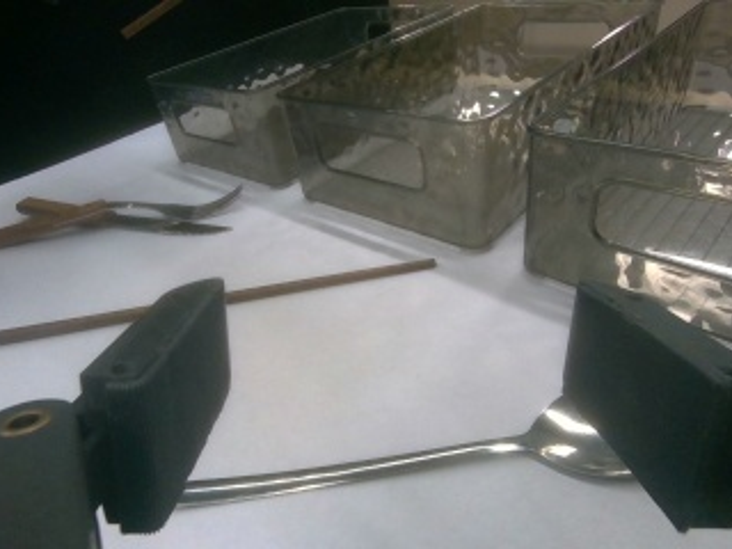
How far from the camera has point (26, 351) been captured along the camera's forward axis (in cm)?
26.4

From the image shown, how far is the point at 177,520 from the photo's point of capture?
175 mm

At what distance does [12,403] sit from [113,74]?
76.6 centimetres

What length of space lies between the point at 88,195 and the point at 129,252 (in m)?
0.132

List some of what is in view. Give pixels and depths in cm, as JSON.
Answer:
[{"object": "long silver metal spoon", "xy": [371, 467], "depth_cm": 18.3}]

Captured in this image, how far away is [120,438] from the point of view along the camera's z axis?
0.063m

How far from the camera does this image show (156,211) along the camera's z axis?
0.379 m

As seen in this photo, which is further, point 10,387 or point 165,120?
point 165,120

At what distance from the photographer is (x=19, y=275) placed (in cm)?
33.1

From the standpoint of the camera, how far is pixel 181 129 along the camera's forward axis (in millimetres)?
423

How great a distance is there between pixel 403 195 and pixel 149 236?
0.613 feet

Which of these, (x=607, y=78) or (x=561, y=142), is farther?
(x=607, y=78)

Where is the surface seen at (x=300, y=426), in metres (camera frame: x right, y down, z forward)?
(-0.027, 0.062, 0.202)

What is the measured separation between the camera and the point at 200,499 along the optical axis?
180 millimetres

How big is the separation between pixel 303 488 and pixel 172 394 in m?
0.124

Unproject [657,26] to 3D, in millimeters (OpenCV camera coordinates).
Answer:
(219, -186, 377)

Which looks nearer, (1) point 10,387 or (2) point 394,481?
(2) point 394,481

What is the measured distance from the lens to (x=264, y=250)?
0.314 m
